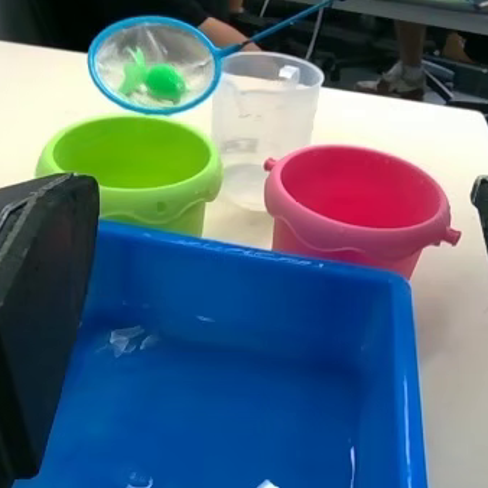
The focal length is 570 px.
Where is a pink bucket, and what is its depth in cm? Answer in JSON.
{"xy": [347, 204], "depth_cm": 39.6}
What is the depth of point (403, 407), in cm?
22.4
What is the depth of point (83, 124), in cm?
36.7
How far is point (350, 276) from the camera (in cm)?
29.2
